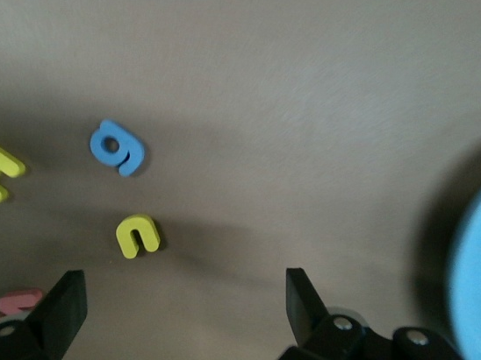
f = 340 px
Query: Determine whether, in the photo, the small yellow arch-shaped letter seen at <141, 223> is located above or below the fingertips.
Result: above
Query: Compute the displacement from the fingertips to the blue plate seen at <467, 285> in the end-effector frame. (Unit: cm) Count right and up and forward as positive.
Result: [16.6, -2.5, 3.3]
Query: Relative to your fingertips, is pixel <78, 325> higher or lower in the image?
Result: lower
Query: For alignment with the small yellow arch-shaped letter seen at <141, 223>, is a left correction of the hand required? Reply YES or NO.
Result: YES
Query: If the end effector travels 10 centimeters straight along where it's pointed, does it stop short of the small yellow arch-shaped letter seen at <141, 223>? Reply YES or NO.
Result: NO
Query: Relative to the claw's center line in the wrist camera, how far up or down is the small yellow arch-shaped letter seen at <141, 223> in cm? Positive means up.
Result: 1.0
